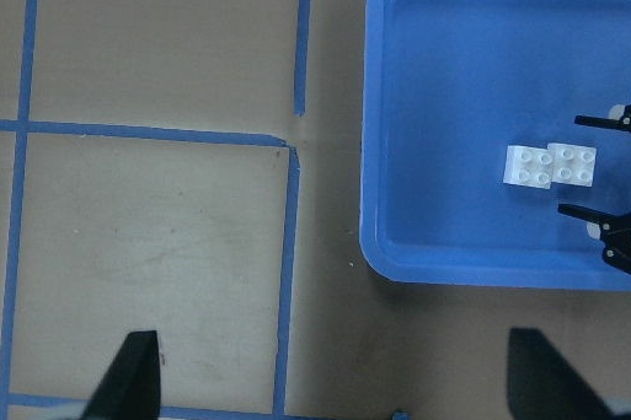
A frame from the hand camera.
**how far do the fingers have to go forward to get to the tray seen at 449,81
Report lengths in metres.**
0.339 m.

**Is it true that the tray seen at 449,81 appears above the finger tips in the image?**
Yes.

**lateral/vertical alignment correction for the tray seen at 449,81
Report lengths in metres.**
Right: 0.120 m, up: 0.062 m.

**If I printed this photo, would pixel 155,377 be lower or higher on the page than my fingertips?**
Lower.

